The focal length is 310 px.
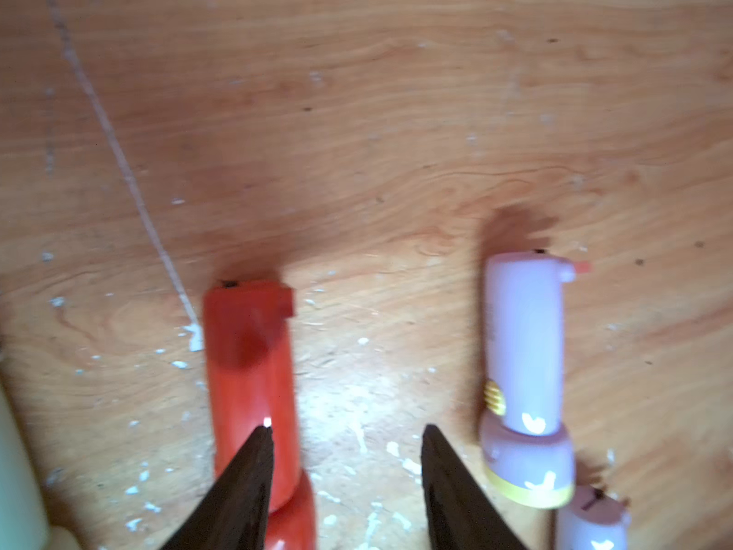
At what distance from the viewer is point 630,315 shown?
0.770 ft

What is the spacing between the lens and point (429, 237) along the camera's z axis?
0.174 meters

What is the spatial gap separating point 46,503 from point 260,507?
0.399 ft

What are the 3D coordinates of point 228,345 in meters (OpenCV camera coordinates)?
(-0.056, 0.026, 0.121)

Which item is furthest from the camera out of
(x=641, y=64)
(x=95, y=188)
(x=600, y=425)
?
(x=600, y=425)

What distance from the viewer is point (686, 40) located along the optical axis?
0.214 meters

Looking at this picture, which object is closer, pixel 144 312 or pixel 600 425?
pixel 144 312

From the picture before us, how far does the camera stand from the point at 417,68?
0.157 m

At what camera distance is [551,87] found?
185 mm

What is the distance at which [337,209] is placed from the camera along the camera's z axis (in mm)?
155

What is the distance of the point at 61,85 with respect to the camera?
11.1 cm

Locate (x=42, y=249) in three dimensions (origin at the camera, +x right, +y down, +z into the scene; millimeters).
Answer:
(-133, -10, 116)

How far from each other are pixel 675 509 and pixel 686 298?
175mm

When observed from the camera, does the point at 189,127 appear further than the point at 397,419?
No

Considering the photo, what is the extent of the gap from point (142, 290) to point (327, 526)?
0.518ft

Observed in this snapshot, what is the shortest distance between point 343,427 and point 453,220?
12.5cm

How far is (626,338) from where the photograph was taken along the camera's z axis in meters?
0.237
